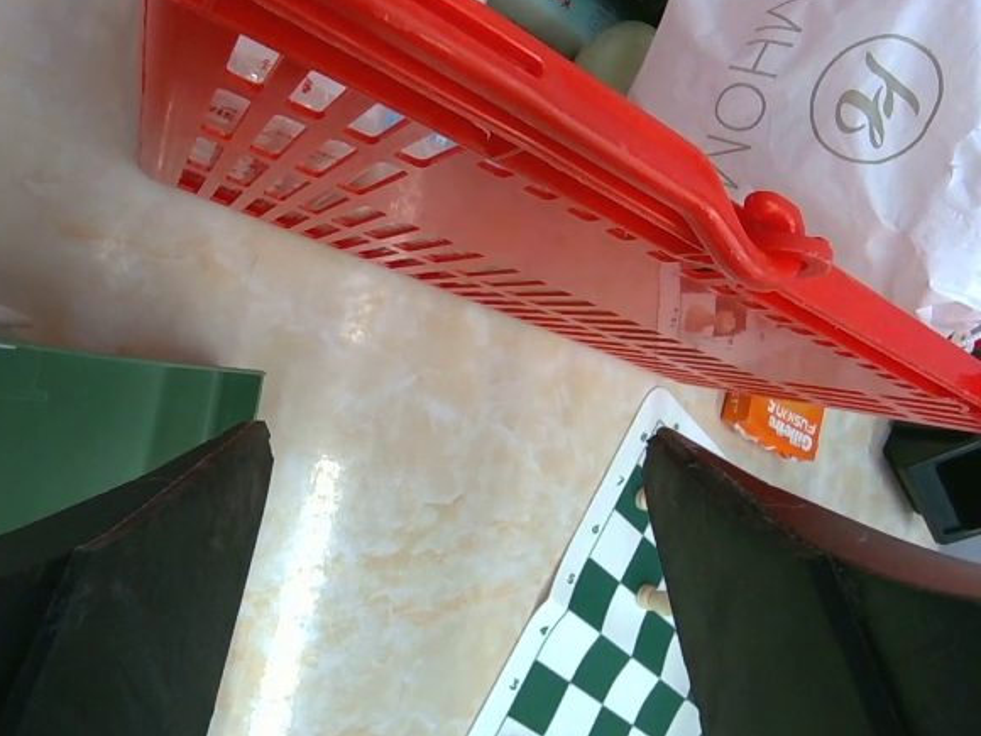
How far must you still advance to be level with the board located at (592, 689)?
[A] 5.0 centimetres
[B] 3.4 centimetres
[B] 3.4 centimetres
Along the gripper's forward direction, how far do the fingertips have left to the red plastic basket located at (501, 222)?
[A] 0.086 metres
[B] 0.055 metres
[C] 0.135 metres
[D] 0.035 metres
[A] 0.086 metres
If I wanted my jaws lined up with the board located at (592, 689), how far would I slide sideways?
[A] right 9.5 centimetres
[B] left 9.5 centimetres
[A] right 9.5 centimetres
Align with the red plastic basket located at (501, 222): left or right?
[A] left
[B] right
[B] right
